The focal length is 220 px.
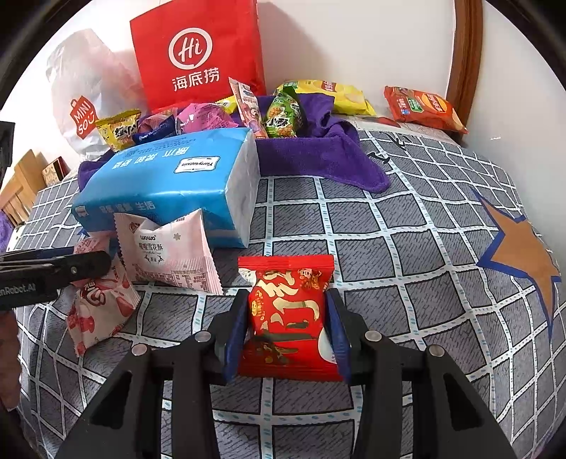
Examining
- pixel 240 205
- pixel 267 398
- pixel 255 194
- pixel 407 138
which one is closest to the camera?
pixel 267 398

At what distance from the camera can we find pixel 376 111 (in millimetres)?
370

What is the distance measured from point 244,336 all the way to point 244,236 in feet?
0.228

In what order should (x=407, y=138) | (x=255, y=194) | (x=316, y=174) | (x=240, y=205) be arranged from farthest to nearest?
(x=407, y=138) → (x=316, y=174) → (x=255, y=194) → (x=240, y=205)

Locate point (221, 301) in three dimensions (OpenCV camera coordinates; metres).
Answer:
(-0.040, 0.037, 0.123)

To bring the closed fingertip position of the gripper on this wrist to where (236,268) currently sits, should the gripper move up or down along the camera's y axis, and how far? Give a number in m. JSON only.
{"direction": "up", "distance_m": 0.019}

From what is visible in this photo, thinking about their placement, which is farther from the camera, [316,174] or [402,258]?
[316,174]

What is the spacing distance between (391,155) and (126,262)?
278 millimetres

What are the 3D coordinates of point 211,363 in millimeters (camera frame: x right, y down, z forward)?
(-27, 43, 64)

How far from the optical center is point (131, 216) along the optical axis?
0.364 feet

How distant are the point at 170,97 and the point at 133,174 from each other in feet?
1.027

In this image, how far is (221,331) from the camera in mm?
79

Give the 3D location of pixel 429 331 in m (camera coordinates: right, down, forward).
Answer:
(0.083, 0.054, 0.100)

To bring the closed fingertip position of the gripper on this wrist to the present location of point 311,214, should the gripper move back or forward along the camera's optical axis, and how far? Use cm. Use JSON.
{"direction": "forward", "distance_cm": 3.7}

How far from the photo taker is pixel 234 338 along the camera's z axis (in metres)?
0.077

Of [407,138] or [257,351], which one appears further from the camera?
[407,138]

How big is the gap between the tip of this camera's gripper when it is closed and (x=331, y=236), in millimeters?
54

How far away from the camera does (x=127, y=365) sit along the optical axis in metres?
0.050

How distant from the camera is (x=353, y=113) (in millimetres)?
328

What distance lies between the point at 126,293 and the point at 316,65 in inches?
19.53

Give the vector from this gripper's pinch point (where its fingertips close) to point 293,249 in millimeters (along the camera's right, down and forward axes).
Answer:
(2, -31, 16)

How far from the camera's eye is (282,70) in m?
0.357

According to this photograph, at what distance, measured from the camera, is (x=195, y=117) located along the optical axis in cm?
19.7

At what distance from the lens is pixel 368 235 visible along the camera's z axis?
0.150 metres

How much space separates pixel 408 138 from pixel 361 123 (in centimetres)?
8.6

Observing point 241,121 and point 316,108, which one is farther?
point 316,108

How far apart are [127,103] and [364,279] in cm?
50.2
